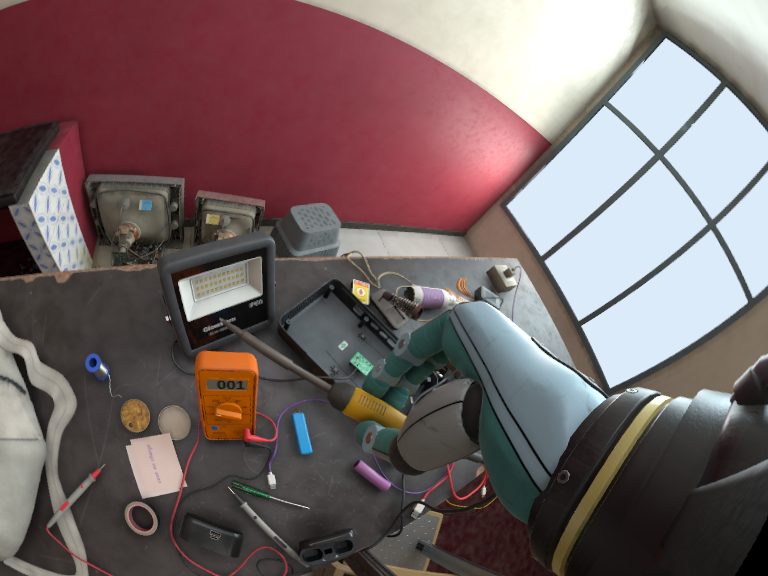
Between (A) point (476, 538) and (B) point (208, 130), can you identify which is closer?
(B) point (208, 130)

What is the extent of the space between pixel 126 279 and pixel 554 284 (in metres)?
2.237

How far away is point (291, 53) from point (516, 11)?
1021 mm

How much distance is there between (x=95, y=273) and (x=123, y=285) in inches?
2.63

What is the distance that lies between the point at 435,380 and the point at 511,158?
1843 mm

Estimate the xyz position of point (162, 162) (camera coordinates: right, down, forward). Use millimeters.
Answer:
(-937, -531, 898)

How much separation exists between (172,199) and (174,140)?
0.836 ft

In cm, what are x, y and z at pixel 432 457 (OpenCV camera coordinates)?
(1.8, 6.4, 9.5)

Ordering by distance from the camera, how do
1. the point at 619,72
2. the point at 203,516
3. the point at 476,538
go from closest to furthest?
the point at 203,516
the point at 476,538
the point at 619,72

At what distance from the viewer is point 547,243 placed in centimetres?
189.5

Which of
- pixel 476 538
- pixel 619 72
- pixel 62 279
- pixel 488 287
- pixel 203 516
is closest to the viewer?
pixel 203 516

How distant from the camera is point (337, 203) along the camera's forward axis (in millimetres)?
1611

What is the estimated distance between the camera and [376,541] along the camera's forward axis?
32.6 centimetres

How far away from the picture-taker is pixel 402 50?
0.902 meters

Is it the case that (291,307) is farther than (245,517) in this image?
Yes

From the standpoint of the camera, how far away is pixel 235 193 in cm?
124.2

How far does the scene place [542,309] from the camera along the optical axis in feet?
3.169

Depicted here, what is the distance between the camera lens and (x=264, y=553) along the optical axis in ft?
0.818

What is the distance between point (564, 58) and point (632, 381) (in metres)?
2.050

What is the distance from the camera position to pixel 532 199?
1952 mm

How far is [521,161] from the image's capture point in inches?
72.26

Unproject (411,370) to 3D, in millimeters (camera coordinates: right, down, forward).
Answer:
(18, 54, 186)

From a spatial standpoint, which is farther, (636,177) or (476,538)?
(636,177)
